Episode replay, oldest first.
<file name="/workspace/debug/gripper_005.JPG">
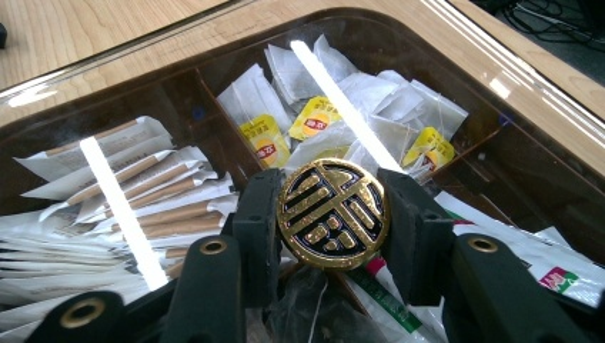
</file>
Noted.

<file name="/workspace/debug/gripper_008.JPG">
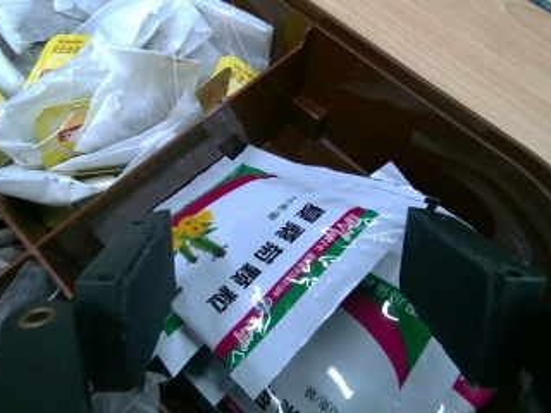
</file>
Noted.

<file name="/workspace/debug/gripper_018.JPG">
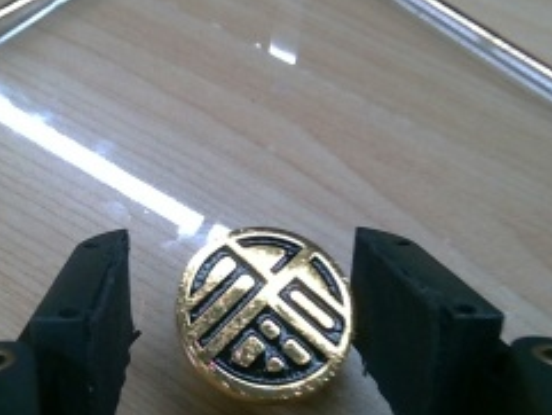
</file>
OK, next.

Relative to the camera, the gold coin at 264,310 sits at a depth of 9.3 centimeters.
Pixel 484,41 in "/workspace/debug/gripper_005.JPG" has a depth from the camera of 29.7 centimeters.
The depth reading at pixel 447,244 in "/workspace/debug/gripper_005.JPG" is 7.3 centimeters.
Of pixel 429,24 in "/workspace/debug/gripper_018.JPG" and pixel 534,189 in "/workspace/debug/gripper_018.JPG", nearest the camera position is pixel 534,189 in "/workspace/debug/gripper_018.JPG".
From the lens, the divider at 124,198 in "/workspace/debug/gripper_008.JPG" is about 12.1 centimeters away.
